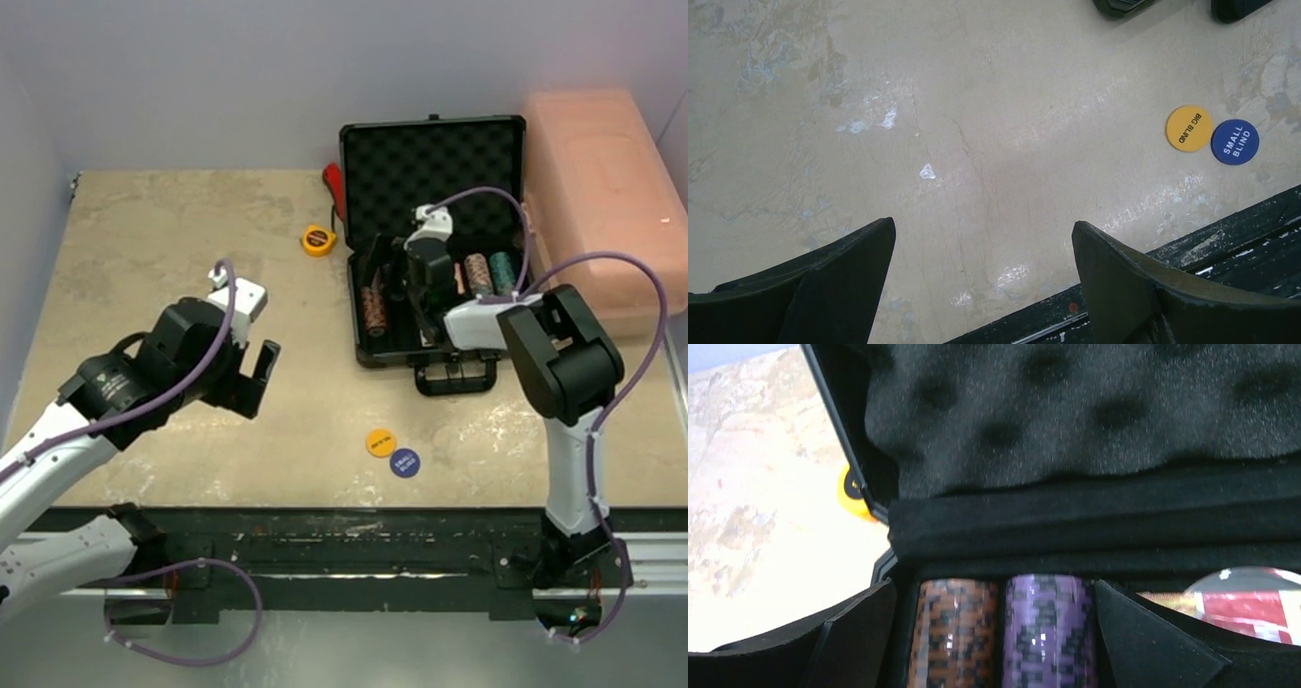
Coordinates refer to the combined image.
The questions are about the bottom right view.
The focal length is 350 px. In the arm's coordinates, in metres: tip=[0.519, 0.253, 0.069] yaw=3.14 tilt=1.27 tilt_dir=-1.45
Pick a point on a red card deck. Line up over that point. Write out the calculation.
Red card deck: at (1268, 613)
Where the gripper would land: (1002, 592)
Offset right in the picture ≈ 0.098 m
Offset up in the picture ≈ -0.017 m
Picture right, in the arm's axes = (cos(yaw), sin(yaw)) = (cos(3.14), sin(3.14)) = (-1.000, 0.002)
Picture up, in the arm's axes = (-sin(yaw), cos(yaw)) = (-0.002, -1.000)
Move = offset right × picture right + offset up × picture up = 0.098 × (-1.000, 0.002) + (-0.017) × (-0.002, -1.000) = (-0.098, 0.017) m
Target = tip + move = (0.519, 0.253) + (-0.098, 0.017) = (0.421, 0.270) m
Distance to move = √((-0.098)² + 0.017²) = 0.099 m
Already lined up (within 0.02 m)? 0.099 ≥ 0.02, so no
